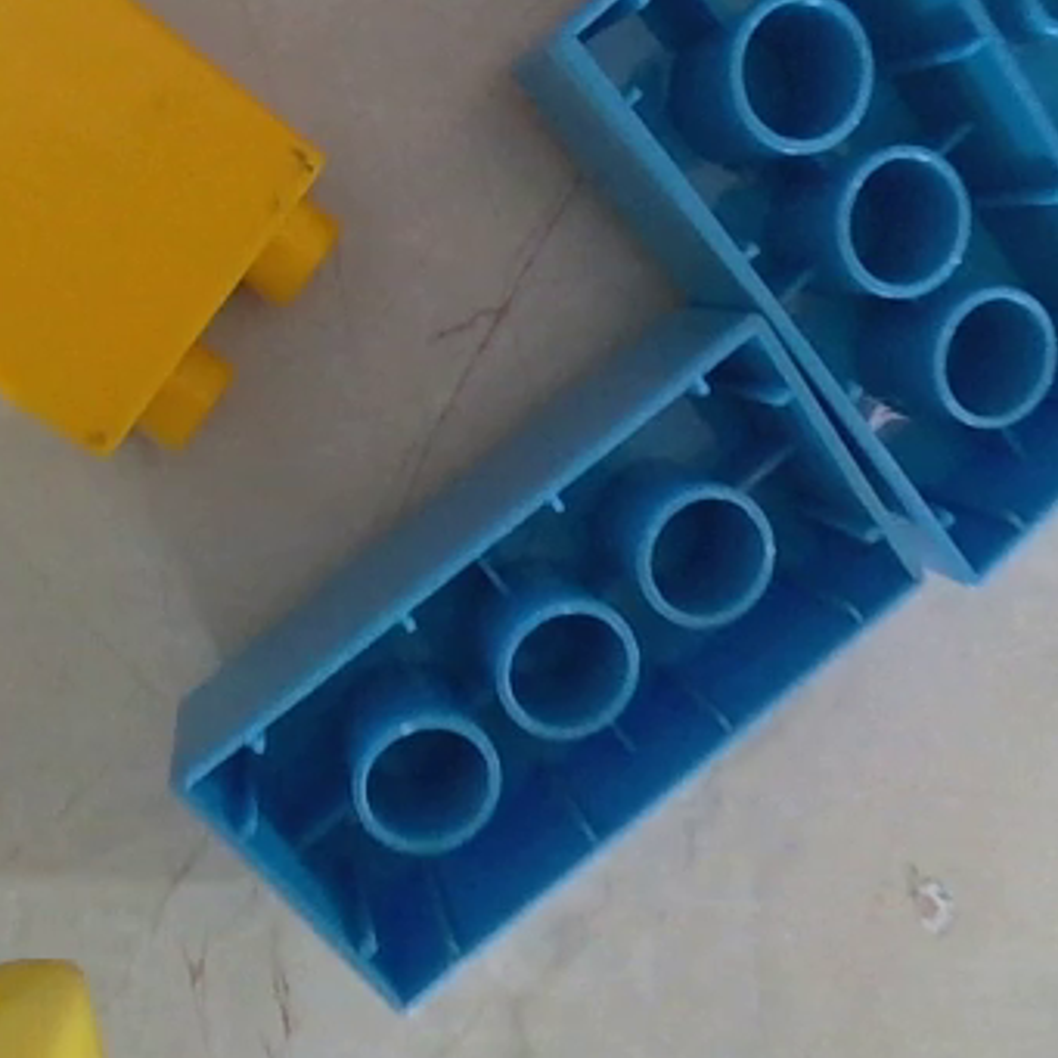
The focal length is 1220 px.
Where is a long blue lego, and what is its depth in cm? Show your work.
Location: (510, 677)
Opposite edges: (265, 877), (825, 420)
Size in pixels = √((825 − 265)² + (877 − 420)²) = 723 px
Actual size ≈ 6.2 cm
Distance = focal length × actual size ÷ size in pixels = 1220 × 6.2 ÷ 723 = 10.5 cm
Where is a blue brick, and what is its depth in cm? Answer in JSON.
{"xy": [792, 94], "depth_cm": 10.7}
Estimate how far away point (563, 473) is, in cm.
10.2
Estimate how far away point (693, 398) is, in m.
0.12
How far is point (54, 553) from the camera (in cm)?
11.6
